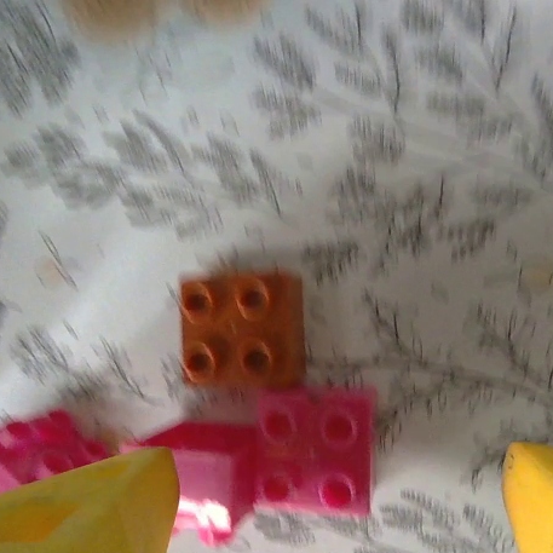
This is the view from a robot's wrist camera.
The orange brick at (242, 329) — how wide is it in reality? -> 35 millimeters
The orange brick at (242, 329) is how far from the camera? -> 129 millimeters
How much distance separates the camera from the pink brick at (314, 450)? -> 122 millimeters
